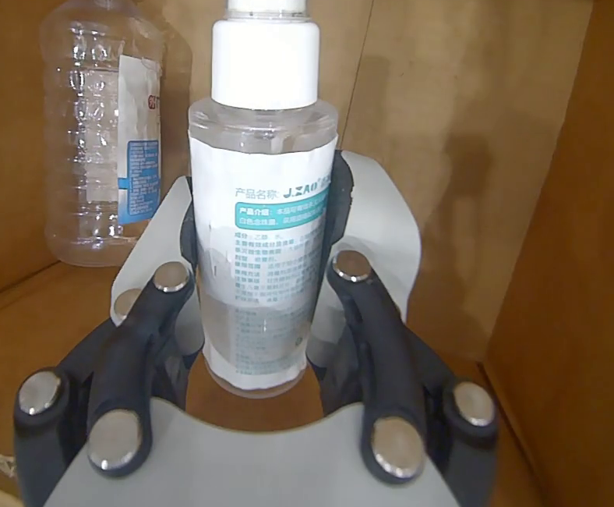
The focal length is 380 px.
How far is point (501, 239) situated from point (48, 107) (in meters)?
0.267

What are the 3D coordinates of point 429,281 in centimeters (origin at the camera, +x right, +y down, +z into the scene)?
(7.3, 1.7, 24.2)

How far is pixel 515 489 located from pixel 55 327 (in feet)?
0.746

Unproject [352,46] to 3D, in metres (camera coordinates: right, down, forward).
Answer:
(0.025, -0.116, 0.199)

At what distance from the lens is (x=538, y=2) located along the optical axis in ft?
0.588

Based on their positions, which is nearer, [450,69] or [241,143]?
[241,143]

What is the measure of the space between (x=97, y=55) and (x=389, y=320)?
192 millimetres

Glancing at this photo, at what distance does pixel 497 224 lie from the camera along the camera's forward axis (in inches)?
8.82

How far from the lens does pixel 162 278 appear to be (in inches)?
3.32

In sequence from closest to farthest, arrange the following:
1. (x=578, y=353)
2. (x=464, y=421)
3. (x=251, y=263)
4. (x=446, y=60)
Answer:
(x=464, y=421)
(x=251, y=263)
(x=578, y=353)
(x=446, y=60)

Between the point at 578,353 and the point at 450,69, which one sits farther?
the point at 450,69

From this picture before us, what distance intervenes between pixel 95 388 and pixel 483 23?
229 millimetres

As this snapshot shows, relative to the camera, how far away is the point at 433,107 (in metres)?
0.206

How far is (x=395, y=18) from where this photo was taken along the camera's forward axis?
0.624ft

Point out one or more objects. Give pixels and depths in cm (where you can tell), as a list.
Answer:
- clear bottle (103, 123)
- spray bottle (265, 179): 8.6 cm

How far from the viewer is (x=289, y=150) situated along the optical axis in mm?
83

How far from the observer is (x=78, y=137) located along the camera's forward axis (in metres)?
0.182

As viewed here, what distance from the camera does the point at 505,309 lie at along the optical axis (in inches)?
9.33
